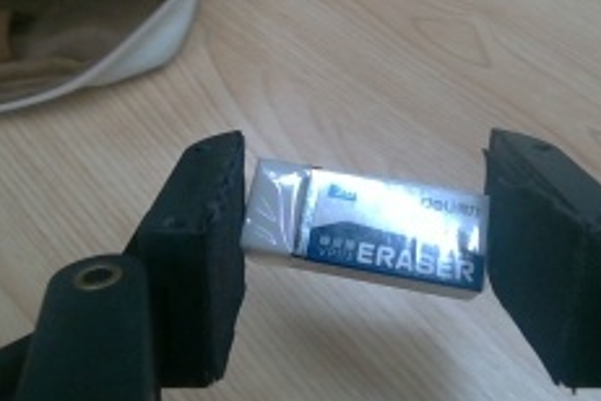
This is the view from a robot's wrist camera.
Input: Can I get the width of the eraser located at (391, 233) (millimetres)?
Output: ~15 millimetres
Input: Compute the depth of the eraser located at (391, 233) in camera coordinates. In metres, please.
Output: ~0.083 metres
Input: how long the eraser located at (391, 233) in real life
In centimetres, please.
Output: ~3.6 centimetres
